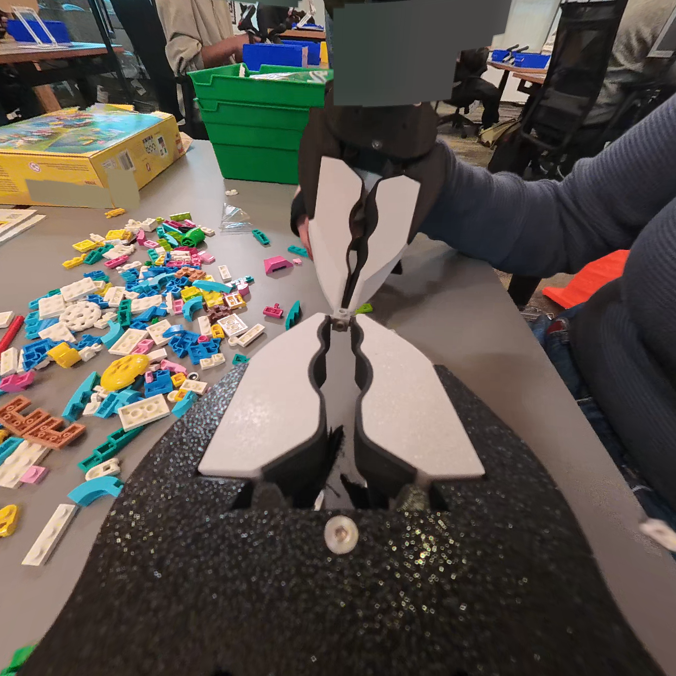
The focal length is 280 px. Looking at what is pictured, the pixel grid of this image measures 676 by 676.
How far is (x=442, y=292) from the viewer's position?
0.284 meters

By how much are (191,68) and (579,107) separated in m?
2.115

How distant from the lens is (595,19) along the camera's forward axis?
4.799 feet

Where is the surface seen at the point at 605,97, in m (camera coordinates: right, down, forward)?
(1.425, -1.282, 1.514)

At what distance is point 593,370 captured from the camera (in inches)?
11.00

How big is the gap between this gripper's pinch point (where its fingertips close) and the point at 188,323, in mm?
160

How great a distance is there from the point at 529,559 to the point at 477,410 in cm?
3.5

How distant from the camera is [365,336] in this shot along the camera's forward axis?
11.0 centimetres

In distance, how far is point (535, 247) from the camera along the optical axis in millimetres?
298

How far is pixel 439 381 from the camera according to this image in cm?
8.9

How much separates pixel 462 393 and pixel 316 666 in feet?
0.220

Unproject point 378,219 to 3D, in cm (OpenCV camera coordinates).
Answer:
(2.4, -7.1, 17.0)

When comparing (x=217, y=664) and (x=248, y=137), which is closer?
(x=217, y=664)

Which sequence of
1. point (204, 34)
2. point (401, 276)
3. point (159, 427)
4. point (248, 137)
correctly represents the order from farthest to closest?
point (204, 34), point (248, 137), point (401, 276), point (159, 427)

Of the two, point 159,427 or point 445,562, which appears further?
point 159,427

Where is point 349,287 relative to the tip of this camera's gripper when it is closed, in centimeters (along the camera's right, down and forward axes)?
(0.7, -2.1, 2.4)

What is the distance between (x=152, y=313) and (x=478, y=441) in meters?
0.258

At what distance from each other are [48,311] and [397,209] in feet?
0.928

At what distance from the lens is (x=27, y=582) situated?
125 mm

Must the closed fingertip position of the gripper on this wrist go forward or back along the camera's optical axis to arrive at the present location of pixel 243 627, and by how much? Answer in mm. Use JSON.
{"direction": "back", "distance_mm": 104}

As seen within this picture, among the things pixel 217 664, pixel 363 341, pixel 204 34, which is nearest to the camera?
pixel 217 664

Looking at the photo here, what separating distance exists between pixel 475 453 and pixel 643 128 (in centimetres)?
35.5

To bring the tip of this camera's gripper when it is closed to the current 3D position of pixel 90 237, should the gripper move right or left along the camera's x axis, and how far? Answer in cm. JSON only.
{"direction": "left", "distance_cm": 28.3}

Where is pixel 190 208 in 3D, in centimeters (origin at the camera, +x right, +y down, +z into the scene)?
(-20.4, -17.8, 39.1)

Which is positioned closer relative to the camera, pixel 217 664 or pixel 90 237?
pixel 217 664

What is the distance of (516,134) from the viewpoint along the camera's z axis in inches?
88.20

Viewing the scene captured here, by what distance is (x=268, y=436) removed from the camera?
7.1cm
